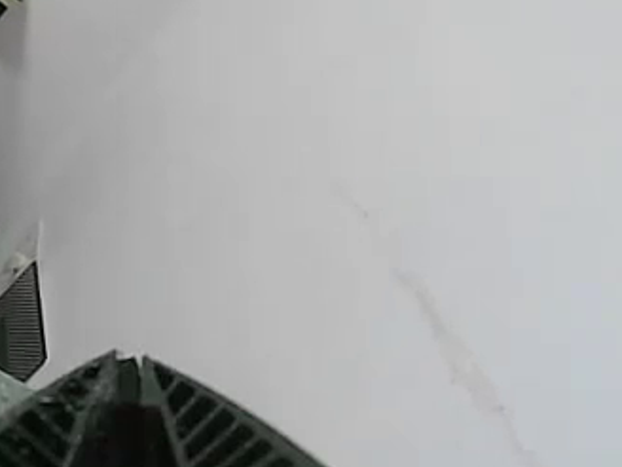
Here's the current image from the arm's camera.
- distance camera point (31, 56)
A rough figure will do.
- Approximately 178 centimeters
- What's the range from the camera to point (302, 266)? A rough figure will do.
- Approximately 102 centimeters
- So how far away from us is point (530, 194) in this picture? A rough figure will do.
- Approximately 82 centimeters
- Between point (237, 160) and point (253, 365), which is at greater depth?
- Point (237, 160)
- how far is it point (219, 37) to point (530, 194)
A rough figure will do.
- Approximately 80 centimeters
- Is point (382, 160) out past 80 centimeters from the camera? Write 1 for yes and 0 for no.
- 1
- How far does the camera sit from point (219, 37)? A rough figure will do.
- Approximately 147 centimeters
